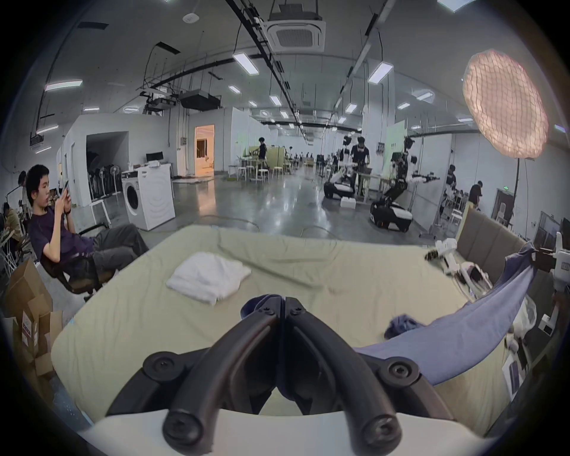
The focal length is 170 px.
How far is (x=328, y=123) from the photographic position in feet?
19.950

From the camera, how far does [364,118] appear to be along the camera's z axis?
4.681m

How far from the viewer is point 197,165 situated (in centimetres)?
631.3

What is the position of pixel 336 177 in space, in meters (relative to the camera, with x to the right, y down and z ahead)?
(1.219, -1.224, 3.812)

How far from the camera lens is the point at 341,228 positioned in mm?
2325

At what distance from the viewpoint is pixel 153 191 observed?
69.59 inches

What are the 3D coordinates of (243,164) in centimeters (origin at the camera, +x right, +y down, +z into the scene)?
(-162.5, -252.3, 614.1)

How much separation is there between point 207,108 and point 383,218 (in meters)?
7.342

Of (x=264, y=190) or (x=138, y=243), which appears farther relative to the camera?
(x=264, y=190)

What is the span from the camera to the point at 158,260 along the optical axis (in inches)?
24.90

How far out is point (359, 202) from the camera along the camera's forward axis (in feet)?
11.634

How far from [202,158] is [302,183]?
14.999ft

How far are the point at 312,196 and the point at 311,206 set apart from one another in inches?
31.18

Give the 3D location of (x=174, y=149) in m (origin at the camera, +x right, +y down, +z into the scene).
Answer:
(-4.608, -3.272, 5.499)

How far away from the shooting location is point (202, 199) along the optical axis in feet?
11.285

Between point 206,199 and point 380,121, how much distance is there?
594.0 cm

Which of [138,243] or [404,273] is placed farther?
[138,243]

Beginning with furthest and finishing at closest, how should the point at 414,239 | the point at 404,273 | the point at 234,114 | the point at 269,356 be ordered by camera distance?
1. the point at 234,114
2. the point at 414,239
3. the point at 404,273
4. the point at 269,356

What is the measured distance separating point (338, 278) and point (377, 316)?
22.6cm

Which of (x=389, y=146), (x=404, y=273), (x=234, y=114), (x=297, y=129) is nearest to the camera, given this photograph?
(x=404, y=273)

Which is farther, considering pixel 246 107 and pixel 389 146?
pixel 246 107

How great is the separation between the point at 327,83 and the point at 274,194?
18.215 ft

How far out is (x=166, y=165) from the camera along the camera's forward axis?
1.867m
